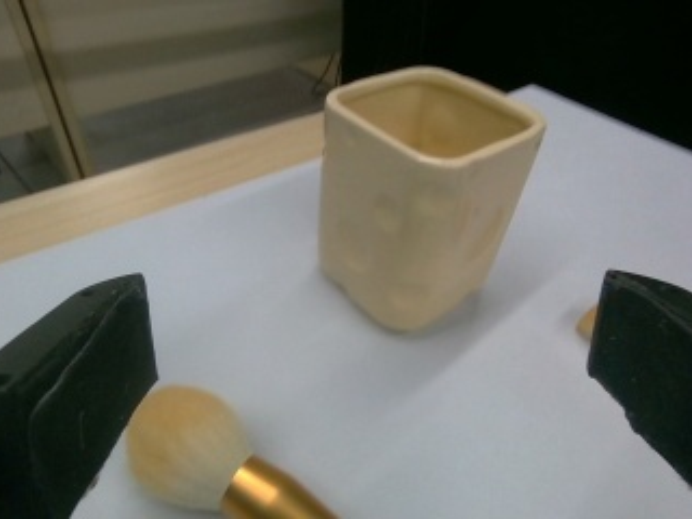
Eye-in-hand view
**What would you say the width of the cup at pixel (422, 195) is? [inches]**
Roughly 3.9 in.

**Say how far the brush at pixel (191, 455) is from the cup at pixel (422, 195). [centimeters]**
Roughly 13.2 cm.

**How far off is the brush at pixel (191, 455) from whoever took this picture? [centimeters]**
Roughly 16.7 cm.

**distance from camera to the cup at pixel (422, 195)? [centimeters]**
Roughly 19.0 cm.

